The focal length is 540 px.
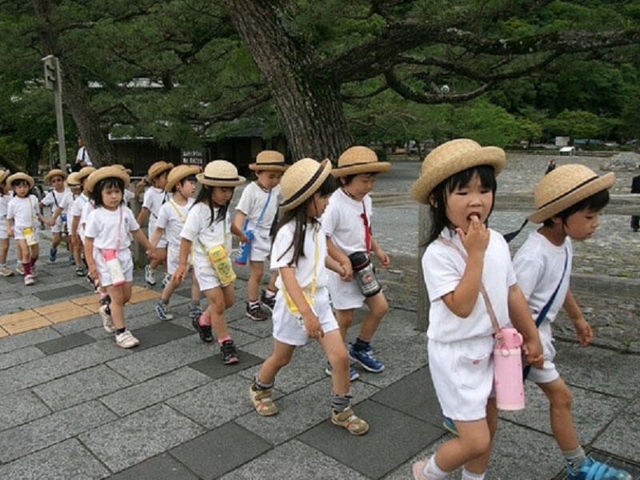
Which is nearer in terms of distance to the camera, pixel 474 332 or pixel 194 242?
pixel 474 332

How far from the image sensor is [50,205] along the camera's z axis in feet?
32.9

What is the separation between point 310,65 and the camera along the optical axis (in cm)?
536

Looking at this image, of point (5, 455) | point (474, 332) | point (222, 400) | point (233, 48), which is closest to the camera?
point (474, 332)

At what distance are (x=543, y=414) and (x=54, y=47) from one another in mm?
9991

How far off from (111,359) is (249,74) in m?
4.56

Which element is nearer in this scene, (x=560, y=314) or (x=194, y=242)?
(x=194, y=242)

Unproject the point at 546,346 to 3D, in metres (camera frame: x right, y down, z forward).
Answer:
(1.00, 0.47, 2.39)

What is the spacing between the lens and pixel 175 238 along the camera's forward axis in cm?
542

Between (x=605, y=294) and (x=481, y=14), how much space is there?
2490 millimetres

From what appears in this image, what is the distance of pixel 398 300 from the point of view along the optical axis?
18.5 ft

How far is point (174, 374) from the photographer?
396 centimetres

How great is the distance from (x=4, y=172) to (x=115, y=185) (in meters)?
4.99

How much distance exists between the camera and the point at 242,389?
3.65m

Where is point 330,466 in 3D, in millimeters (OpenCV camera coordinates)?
(50, 1130, 2688)

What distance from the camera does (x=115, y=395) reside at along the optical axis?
363cm

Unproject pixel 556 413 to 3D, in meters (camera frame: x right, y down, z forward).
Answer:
(1.04, 0.76, 2.36)

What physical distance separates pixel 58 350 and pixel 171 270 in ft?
4.32

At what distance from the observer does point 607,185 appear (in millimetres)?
2268

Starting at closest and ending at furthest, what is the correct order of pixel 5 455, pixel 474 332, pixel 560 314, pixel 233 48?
1. pixel 474 332
2. pixel 5 455
3. pixel 560 314
4. pixel 233 48

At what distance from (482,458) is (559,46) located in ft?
11.7

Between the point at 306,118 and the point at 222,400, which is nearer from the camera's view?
the point at 222,400

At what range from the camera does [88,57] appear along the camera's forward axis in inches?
368
